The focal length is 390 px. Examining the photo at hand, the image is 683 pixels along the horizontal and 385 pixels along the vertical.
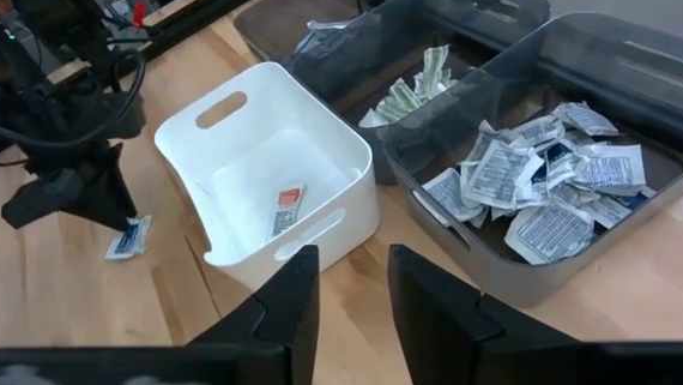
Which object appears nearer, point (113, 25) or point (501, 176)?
point (501, 176)

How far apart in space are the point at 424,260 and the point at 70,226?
0.484 m

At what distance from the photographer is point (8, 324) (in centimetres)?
37.2

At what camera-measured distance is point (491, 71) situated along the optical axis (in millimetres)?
300

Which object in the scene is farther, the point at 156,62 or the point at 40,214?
the point at 156,62

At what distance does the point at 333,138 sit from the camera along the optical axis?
0.338m

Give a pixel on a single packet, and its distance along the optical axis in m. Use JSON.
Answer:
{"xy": [288, 210], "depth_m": 0.357}

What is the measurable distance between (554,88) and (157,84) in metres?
0.531

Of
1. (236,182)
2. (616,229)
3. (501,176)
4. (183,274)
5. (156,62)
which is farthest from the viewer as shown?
(156,62)

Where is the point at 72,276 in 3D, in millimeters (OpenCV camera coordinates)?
(-280, 87, 390)

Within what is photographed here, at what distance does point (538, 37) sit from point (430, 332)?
0.306 m

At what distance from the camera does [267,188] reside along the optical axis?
0.386m

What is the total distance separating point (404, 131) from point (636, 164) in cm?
16.1

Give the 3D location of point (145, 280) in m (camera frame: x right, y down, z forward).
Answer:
(-0.187, 0.083, 0.361)

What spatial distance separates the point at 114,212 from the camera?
1.244 ft

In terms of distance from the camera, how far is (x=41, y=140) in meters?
0.300

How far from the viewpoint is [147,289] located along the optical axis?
1.161 ft

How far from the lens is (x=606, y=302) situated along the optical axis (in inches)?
9.91
